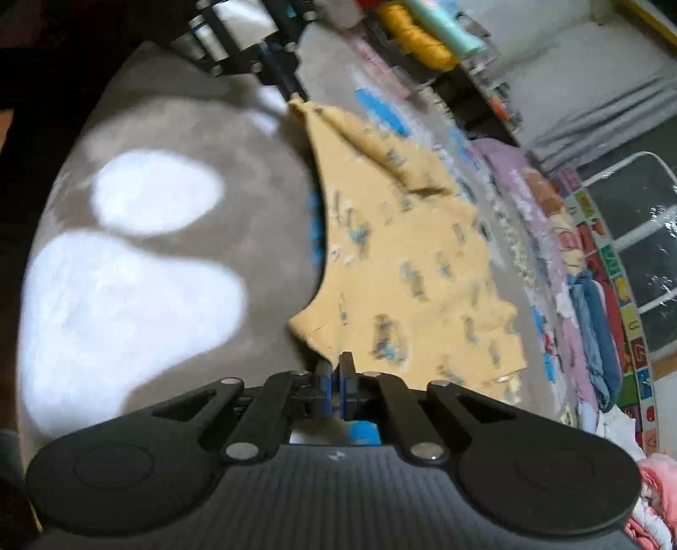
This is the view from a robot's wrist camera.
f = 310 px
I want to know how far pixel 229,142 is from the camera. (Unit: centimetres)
I'd say 18.3 centimetres.
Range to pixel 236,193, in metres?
It's about 0.173 metres away.
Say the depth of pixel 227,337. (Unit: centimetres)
About 13.9 centimetres from the camera.
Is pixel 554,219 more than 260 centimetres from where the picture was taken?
no
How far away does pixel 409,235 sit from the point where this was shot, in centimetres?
It's 28.6 centimetres away.
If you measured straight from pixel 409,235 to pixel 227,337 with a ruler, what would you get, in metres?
It's about 0.202 metres.
